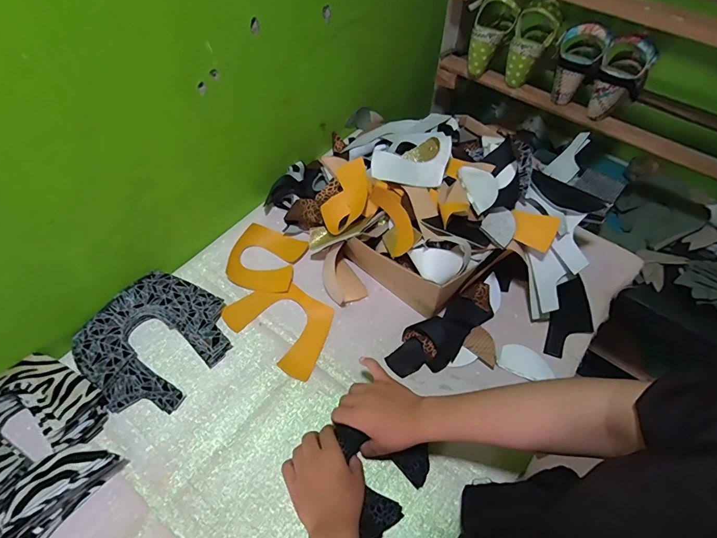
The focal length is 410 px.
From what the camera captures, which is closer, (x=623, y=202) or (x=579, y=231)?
(x=579, y=231)

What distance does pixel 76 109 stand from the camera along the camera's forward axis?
0.440 m

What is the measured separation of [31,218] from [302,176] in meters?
0.443

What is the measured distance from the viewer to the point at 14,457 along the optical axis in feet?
1.634

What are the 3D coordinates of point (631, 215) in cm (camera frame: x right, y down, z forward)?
(63.2, -12.4, 93.6)

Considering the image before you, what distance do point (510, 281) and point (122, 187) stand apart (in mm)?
609

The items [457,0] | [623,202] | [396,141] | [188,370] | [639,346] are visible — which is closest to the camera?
[188,370]

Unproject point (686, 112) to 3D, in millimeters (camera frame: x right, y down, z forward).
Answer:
(673, -323, 826)

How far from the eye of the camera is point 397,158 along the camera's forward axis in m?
0.626

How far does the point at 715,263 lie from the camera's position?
0.866 m

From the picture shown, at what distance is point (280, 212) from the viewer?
781 mm

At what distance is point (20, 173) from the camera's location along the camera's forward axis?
435 millimetres

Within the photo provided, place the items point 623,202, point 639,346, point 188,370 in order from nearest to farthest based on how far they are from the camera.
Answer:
1. point 188,370
2. point 623,202
3. point 639,346

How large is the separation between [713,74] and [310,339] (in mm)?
996

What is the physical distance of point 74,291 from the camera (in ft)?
1.917

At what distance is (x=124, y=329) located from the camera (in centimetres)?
61.3

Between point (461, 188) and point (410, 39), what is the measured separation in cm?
47.4

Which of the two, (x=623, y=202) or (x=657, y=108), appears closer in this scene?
(x=657, y=108)

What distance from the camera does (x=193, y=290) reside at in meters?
0.655

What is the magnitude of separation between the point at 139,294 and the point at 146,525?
0.314 meters

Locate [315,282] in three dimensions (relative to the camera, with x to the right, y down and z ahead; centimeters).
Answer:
(-7.1, 2.2, 68.5)

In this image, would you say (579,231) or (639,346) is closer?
(579,231)

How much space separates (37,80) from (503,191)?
1.930 ft
